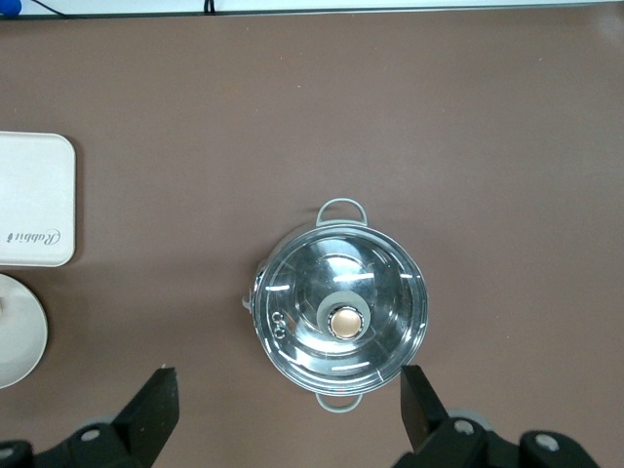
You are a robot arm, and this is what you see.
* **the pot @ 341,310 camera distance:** 47.3 centimetres
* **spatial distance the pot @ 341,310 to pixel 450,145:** 36.1 centimetres
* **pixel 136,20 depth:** 61.8 centimetres
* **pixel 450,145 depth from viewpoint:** 64.4 centimetres
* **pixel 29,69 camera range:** 61.7 centimetres
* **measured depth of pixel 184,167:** 63.3 centimetres
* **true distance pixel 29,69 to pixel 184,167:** 29.8 centimetres
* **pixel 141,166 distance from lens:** 63.1 centimetres
